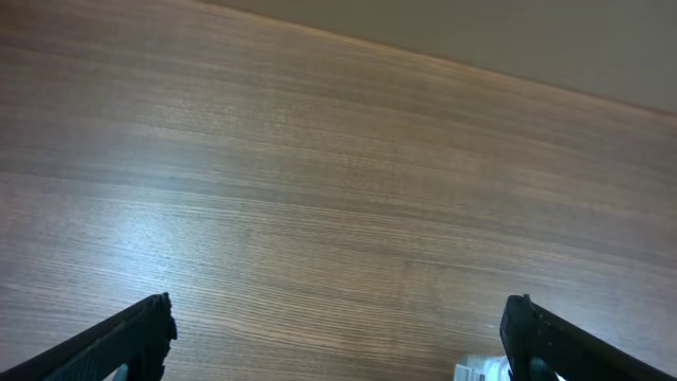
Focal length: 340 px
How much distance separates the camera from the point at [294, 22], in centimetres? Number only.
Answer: 45.0
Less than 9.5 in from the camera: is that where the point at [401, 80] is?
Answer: No
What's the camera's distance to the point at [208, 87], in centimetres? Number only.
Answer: 40.4
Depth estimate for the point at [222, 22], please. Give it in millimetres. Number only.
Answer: 438
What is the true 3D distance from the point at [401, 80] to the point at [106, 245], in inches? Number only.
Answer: 15.0
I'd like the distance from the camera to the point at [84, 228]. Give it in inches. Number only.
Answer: 13.0
